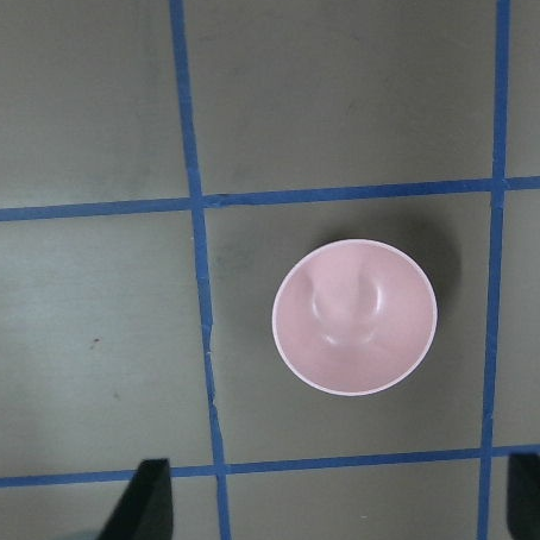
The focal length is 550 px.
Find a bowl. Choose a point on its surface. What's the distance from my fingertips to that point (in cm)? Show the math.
Where the fingertips would meet: pixel (336, 468), depth ≈ 16.0 cm
Bowl: pixel (353, 318), depth ≈ 44.8 cm
Ahead = object depth - fingertip depth = 44.8 - 16.0 = 28.8 cm
Right of the fingertips ≈ 3.6 cm
Down from the fingertips ≈ -1.8 cm
Straight-line distance = √(ahead² + right² + down²) = √(28.8² + 3.6² + (-1.8)²) = 29.1 cm
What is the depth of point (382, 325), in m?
0.443
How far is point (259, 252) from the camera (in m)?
0.437
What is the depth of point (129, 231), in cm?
43.0
